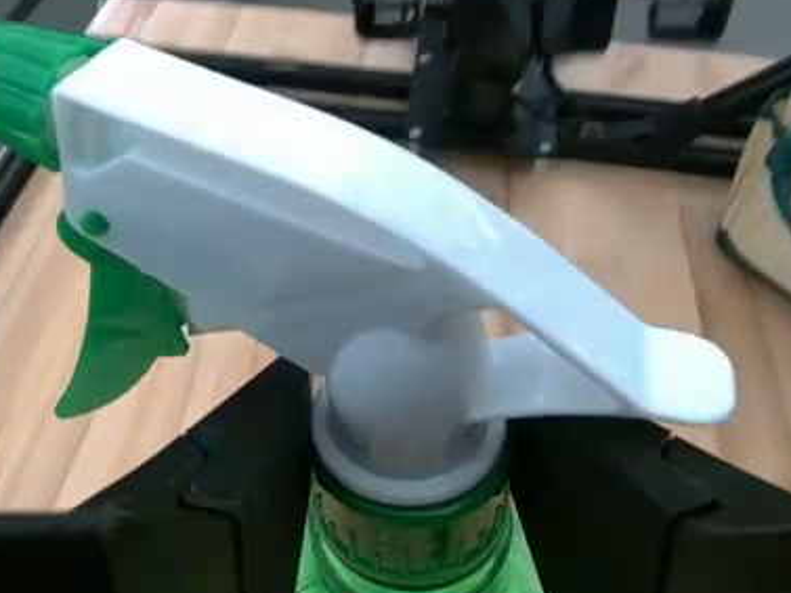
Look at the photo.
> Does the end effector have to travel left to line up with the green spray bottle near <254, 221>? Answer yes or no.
Yes
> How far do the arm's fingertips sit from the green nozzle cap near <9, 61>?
0.072 metres
